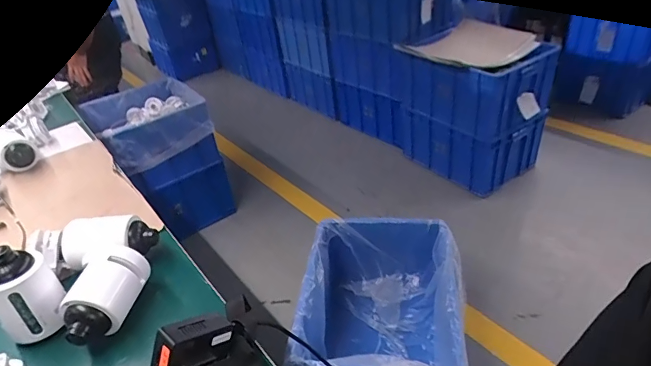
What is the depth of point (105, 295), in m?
0.513
